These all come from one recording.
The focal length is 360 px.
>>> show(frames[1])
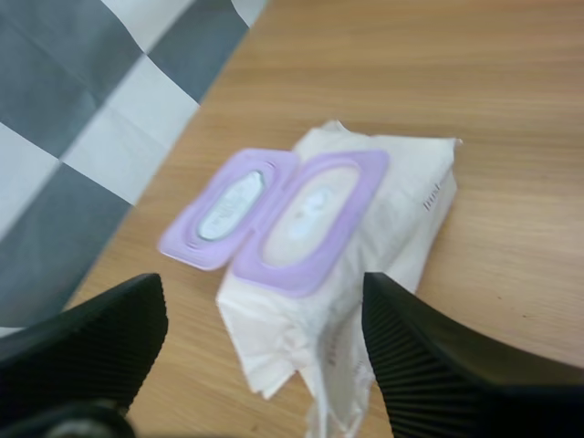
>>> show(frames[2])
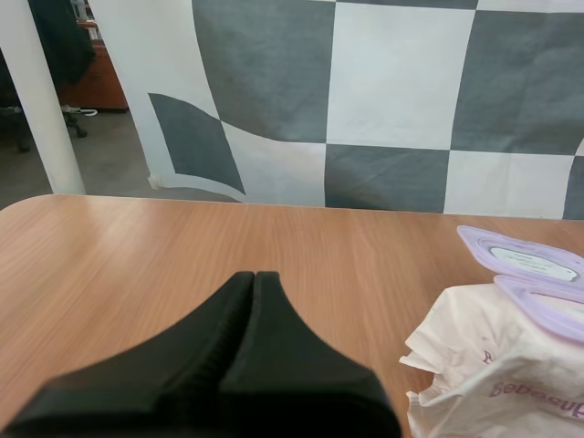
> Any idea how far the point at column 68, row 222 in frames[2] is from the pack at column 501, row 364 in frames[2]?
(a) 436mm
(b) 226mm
(a) 436mm
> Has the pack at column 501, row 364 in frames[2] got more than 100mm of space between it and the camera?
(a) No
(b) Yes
(b) Yes
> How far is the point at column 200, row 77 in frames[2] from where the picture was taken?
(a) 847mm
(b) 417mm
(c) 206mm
(b) 417mm
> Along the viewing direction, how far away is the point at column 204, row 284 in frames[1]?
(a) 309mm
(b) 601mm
(a) 309mm
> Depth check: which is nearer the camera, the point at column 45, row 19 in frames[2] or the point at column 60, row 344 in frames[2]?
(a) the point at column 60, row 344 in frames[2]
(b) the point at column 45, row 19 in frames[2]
(a) the point at column 60, row 344 in frames[2]
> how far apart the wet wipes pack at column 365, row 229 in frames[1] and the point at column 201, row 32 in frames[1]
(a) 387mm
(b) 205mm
(a) 387mm
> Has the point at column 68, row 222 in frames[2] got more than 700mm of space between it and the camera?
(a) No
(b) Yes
(a) No
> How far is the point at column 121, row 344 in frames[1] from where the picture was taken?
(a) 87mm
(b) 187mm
(a) 87mm
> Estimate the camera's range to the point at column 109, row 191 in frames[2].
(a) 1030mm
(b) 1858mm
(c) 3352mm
(b) 1858mm
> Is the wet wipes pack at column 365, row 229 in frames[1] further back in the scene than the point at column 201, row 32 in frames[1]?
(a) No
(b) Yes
(a) No
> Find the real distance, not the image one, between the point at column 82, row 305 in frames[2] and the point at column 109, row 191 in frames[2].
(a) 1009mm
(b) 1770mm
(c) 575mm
(b) 1770mm
